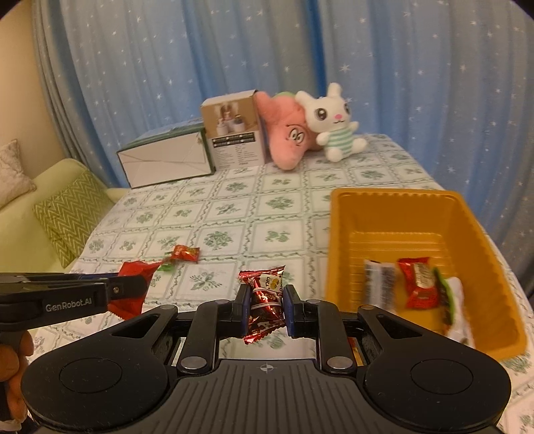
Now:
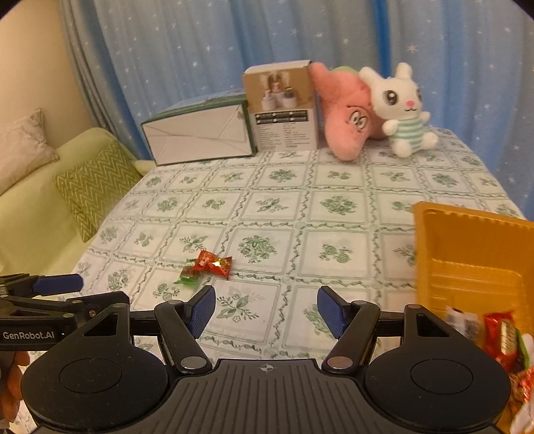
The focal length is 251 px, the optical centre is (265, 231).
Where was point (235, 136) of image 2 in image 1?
[196, 159]
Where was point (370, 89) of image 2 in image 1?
[304, 109]
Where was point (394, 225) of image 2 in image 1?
[324, 212]
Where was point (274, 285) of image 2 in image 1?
[232, 263]
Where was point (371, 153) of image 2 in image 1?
[309, 162]
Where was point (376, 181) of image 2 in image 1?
[311, 182]
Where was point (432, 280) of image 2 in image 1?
[352, 246]
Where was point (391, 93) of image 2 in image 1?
[321, 111]
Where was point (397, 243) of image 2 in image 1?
[326, 224]
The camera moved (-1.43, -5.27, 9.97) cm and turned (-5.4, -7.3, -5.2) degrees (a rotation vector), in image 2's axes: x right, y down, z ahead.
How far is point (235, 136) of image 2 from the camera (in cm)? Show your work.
Same point in image 1: (196, 159)
Lens distortion: too large to triangulate
Depth ≈ 50.8 cm
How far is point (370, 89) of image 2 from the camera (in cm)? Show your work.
Same point in image 1: (304, 109)
Lens distortion: too large to triangulate
Depth ≈ 41.1 cm
